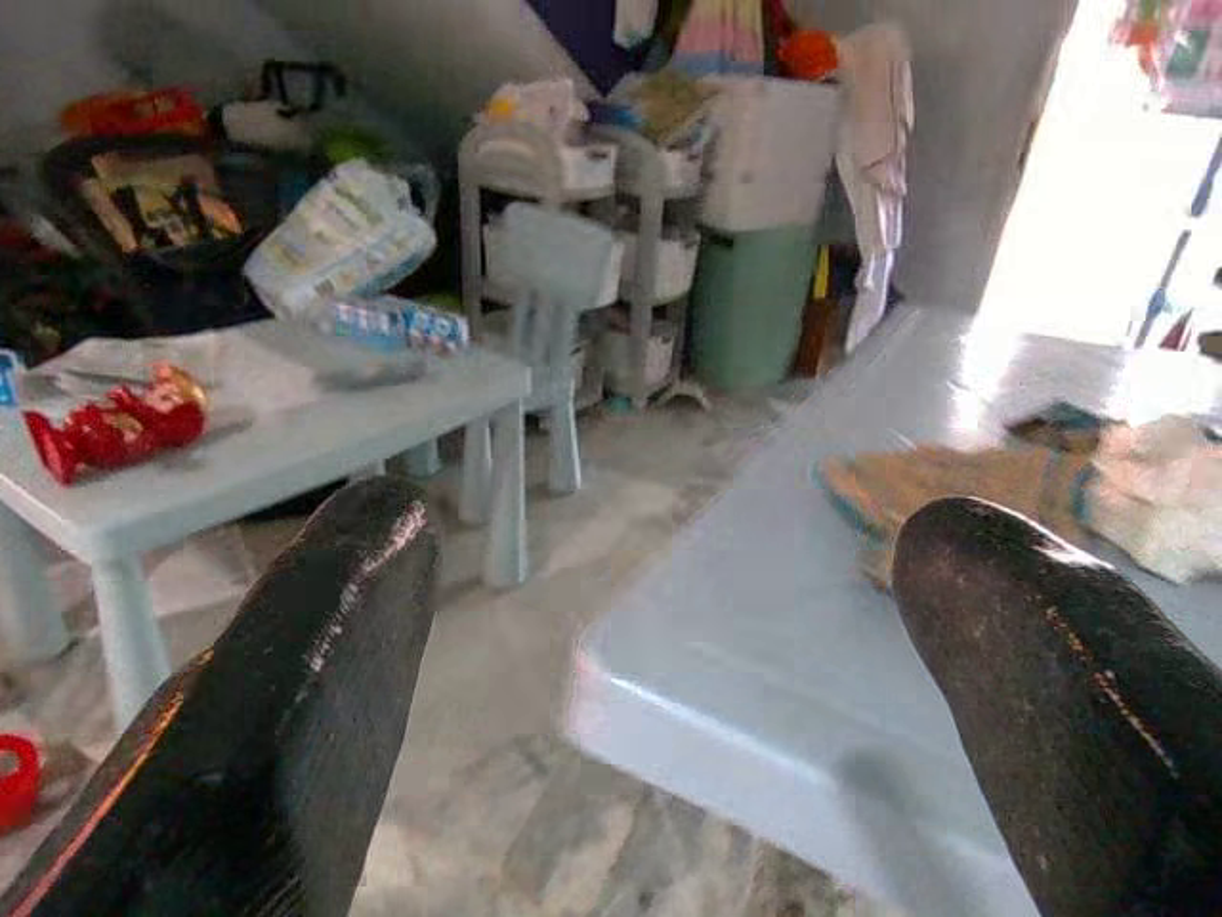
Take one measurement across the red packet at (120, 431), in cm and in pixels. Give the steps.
Real size: about 8.9 cm
Opposite edges: (108, 392), (132, 465)
Size in pixels = sqrt((132 - 108)^2 + (465 - 392)^2) = 77 px
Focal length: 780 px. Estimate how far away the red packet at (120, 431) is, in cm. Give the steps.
Distance from the camera = focal length * real size / size in pixels = 780 * 8.9 / 77 = 90.2 cm
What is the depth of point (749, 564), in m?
0.35
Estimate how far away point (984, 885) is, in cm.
22.3
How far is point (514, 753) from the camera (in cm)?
113.1
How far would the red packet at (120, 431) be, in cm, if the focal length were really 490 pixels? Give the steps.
Distance from the camera = focal length * real size / size in pixels = 490 * 8.9 / 77 = 56.6 cm
